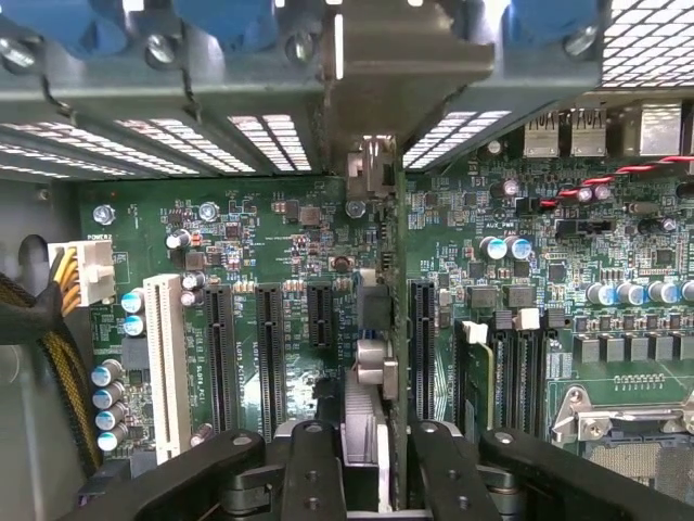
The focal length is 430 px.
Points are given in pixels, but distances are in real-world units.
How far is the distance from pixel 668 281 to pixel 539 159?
7.7cm

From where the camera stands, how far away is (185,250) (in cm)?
17.3

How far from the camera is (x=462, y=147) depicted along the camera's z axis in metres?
0.12

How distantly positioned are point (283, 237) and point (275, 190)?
19 millimetres

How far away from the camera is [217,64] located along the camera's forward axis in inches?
2.43

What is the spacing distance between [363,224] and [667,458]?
16.8 cm

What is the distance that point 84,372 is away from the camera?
0.17 m

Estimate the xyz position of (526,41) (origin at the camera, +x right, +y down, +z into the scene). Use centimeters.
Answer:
(2.6, -3.2, 6.0)

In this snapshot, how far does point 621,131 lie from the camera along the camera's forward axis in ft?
0.51

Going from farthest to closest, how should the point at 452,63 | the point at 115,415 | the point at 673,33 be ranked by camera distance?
the point at 115,415 > the point at 673,33 > the point at 452,63

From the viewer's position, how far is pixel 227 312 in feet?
0.57

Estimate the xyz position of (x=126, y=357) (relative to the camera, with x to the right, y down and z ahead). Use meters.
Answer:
(-0.088, 0.037, 0.171)

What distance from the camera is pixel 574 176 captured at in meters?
0.17

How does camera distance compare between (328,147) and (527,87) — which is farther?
(328,147)

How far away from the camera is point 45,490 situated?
0.16 m

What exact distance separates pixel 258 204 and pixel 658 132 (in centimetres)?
14.7

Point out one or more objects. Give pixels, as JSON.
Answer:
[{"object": "gpu", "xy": [375, 326]}]
